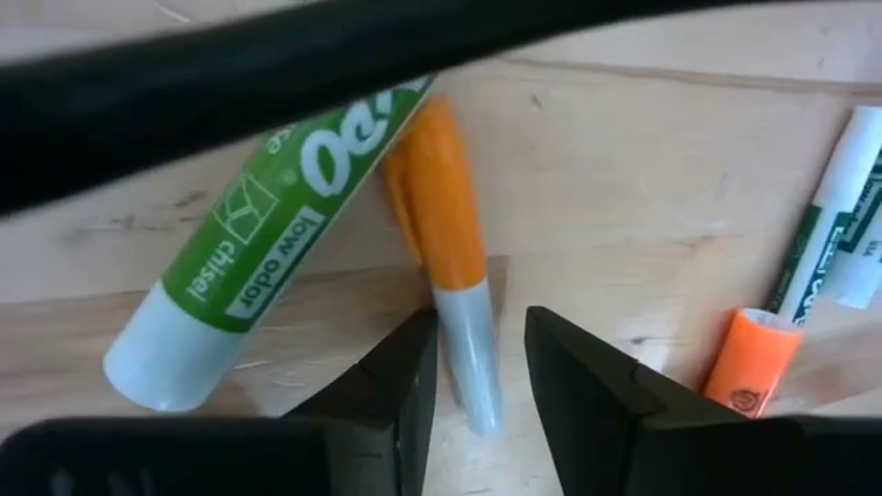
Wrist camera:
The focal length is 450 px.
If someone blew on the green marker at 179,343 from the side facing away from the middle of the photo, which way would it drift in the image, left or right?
Right.
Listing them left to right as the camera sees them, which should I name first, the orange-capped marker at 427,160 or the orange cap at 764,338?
The orange-capped marker.
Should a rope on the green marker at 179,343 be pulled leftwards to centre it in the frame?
No.
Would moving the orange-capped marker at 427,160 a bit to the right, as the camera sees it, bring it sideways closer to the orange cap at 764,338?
Yes.
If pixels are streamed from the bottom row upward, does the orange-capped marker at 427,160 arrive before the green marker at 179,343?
No.
